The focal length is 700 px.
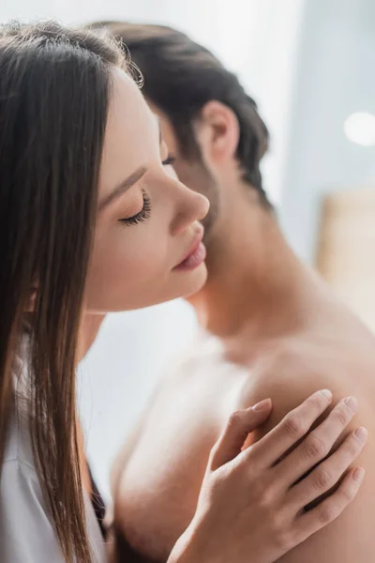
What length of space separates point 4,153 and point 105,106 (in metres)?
0.11

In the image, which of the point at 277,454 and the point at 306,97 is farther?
the point at 306,97

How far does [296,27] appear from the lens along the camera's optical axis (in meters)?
1.63

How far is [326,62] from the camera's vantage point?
178 centimetres

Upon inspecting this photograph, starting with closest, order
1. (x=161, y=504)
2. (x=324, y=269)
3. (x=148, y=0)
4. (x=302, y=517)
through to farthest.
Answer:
(x=302, y=517) < (x=161, y=504) < (x=148, y=0) < (x=324, y=269)

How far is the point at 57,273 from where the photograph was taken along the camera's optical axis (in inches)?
26.4

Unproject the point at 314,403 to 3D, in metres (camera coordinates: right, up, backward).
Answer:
(0.12, -0.12, -0.67)

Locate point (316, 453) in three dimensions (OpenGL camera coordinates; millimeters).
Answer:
(120, -161, -658)

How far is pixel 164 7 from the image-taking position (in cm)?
136

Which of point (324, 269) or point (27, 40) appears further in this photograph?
point (324, 269)

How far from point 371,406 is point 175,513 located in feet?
0.86

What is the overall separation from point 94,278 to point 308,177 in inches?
45.5

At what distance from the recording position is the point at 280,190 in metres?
1.72

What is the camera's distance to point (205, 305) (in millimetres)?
1037

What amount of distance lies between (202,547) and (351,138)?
1.34 m

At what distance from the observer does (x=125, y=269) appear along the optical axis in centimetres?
74

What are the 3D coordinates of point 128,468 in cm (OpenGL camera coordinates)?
(-8, -25, -94)

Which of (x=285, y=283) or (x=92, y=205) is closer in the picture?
(x=92, y=205)

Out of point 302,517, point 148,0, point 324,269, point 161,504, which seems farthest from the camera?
point 324,269

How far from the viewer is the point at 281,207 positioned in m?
1.76

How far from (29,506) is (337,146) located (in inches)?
53.4

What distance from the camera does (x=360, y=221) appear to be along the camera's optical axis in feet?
5.30

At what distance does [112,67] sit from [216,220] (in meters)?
0.33
